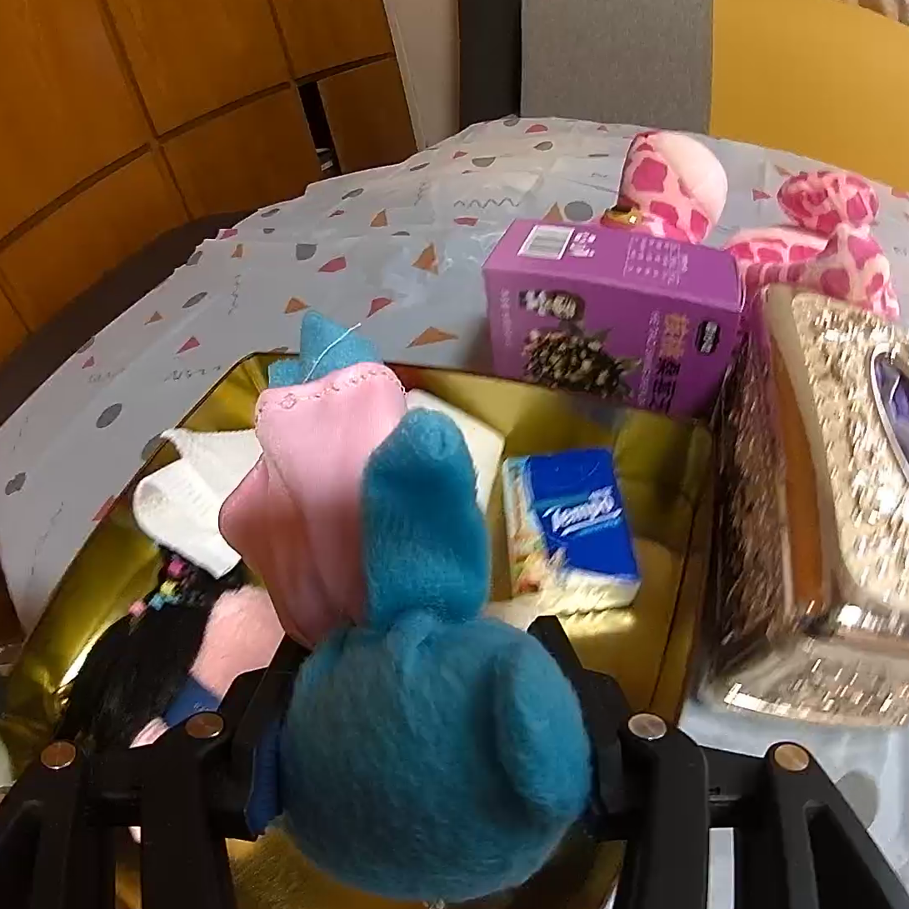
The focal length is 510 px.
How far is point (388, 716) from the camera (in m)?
0.072
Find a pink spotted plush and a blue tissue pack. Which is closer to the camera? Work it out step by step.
Pink spotted plush: at (677, 184), depth ≈ 23.7 cm
Blue tissue pack: at (573, 526), depth ≈ 21.0 cm
Depths: 21.0 < 23.7
Answer: blue tissue pack
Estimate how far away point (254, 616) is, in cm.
19.9
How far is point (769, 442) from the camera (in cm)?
15.3
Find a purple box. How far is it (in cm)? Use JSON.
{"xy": [611, 317], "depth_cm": 20.5}
